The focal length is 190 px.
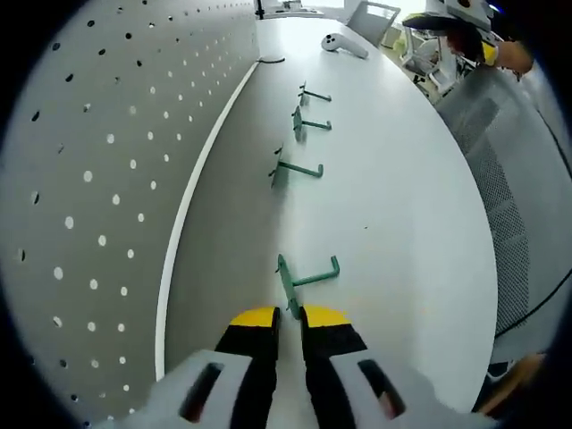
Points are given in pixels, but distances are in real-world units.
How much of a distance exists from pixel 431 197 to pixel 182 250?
0.801 ft

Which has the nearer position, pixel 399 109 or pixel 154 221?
pixel 154 221

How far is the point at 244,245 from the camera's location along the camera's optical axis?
14.3 centimetres

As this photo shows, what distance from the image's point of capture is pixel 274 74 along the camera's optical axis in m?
0.267

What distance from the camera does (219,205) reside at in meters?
0.159

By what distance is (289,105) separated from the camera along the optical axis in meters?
0.218

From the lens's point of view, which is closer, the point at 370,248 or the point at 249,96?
the point at 370,248

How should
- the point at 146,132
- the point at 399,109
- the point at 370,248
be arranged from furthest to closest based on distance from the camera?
the point at 399,109 → the point at 370,248 → the point at 146,132

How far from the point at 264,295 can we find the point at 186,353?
8.6cm

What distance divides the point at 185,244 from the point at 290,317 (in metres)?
0.105

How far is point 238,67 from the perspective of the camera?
21.9 cm

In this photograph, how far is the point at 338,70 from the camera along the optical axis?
10.89 inches

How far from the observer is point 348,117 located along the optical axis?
204mm

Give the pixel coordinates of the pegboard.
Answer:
(98, 161)

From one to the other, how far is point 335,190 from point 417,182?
9.5 centimetres

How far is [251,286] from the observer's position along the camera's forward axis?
0.428ft

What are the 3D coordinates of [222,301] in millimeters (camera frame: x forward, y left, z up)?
(126, 50, -62)

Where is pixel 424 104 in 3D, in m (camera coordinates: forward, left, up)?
(0.236, -0.253, 0.213)
